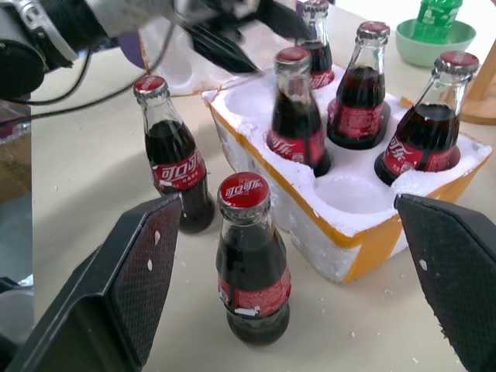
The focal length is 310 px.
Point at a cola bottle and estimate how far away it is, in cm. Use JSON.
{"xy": [250, 263], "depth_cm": 19.2}
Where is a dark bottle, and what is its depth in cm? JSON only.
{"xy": [422, 143], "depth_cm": 25.2}
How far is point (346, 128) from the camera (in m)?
0.32
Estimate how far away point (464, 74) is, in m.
0.22
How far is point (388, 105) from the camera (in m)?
0.33
